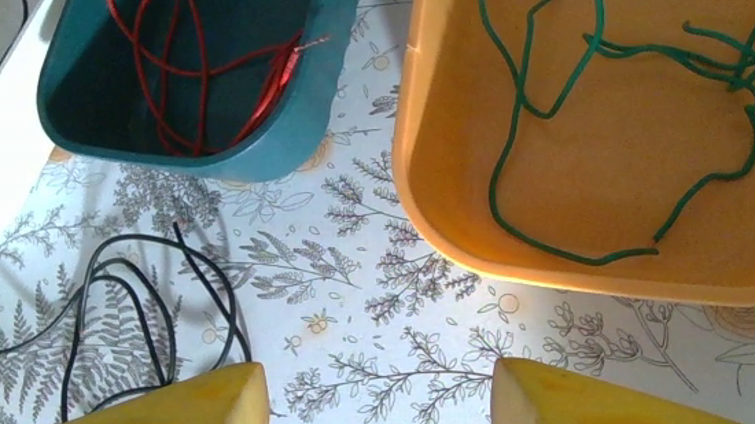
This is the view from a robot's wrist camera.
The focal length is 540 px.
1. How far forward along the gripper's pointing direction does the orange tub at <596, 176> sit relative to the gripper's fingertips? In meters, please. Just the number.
0.155
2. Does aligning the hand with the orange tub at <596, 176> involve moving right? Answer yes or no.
yes
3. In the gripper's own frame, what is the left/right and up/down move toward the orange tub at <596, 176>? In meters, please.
right 0.103, then down 0.030
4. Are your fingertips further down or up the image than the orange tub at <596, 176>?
down
